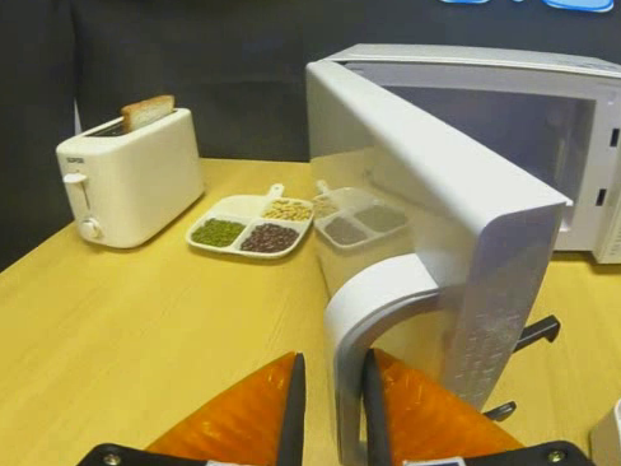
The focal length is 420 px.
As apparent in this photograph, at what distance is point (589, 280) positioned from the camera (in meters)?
0.385

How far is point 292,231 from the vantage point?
54.6cm

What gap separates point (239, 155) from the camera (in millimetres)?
897

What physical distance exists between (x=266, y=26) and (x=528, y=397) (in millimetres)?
833

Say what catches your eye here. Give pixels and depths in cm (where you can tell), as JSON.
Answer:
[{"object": "white toaster", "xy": [130, 178], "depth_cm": 49.7}, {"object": "door", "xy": [444, 227]}, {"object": "wooden table", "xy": [107, 341], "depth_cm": 38.4}, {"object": "microwave", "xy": [603, 150], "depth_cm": 35.7}]

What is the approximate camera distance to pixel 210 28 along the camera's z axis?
76.4 cm

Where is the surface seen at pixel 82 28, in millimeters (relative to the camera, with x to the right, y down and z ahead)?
(-566, -543, 780)

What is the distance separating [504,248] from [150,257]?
496mm

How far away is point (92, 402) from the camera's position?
310mm

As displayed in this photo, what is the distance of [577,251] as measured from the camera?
1.428ft

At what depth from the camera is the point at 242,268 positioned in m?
0.492

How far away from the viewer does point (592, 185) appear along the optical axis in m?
0.383

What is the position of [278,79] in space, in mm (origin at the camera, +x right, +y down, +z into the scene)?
(-70, -358, 799)

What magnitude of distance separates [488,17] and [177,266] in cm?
72.6

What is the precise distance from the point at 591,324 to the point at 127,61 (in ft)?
3.342

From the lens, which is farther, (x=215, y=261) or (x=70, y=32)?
(x=70, y=32)

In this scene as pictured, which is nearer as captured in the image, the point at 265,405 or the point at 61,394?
the point at 265,405

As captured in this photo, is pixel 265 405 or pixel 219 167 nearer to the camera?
pixel 265 405
